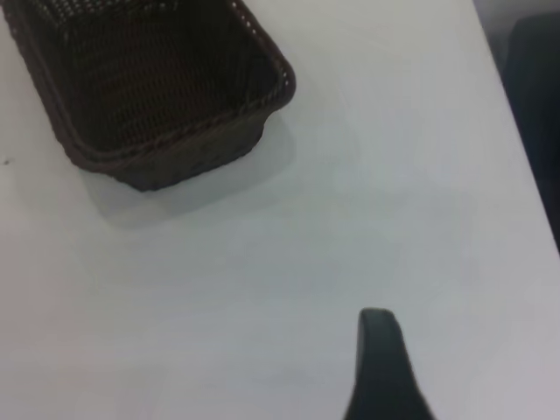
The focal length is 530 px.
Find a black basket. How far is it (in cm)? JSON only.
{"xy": [150, 87], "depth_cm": 55.0}
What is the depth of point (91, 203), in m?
0.494
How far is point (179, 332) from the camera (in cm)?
43.7
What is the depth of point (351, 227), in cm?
49.9
